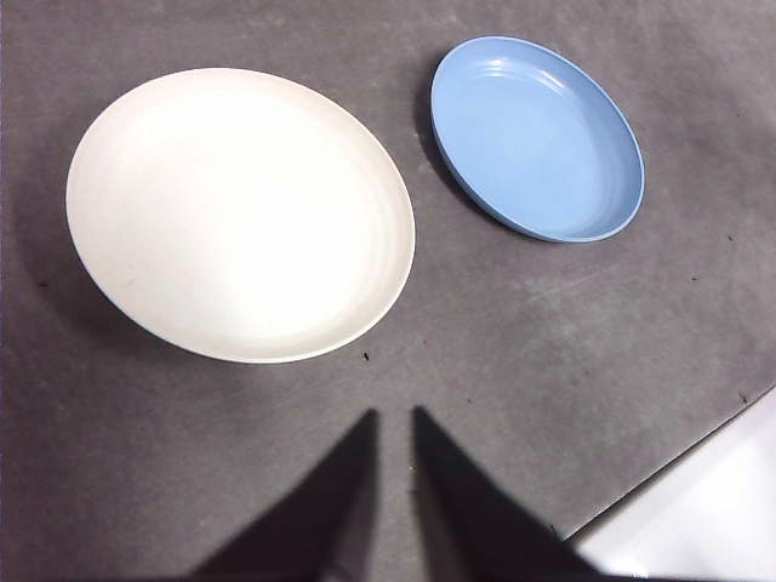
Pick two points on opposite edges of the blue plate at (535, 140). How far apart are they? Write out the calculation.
Real size ≈ 20.1 cm
Edges: (448, 54), (621, 227)
Size in pixels = √((621 - 448)² + (227 - 54)²) = 245 px
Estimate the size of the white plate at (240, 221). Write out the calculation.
Real size ≈ 20.2 cm
Edges: (68, 215), (412, 215)
Size in pixels = 412 - 68 = 344 px
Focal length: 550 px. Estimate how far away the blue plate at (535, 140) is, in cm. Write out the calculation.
Distance = focal length · real size / size in pixels = 550 · 20.1 / 245 = 45.1 cm
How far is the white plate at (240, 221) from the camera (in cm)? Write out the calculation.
Distance = focal length · real size / size in pixels = 550 · 20.2 / 344 = 32.3 cm
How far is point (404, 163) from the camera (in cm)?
42.4
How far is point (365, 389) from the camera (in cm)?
33.9
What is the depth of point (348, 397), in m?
0.33
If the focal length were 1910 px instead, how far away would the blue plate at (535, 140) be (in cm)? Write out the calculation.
Distance = focal length · real size / size in pixels = 1910 · 20.1 / 245 = 156.7 cm
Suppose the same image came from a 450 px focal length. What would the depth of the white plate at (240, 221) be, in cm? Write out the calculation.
Distance = focal length · real size / size in pixels = 450 · 20.2 / 344 = 26.4 cm
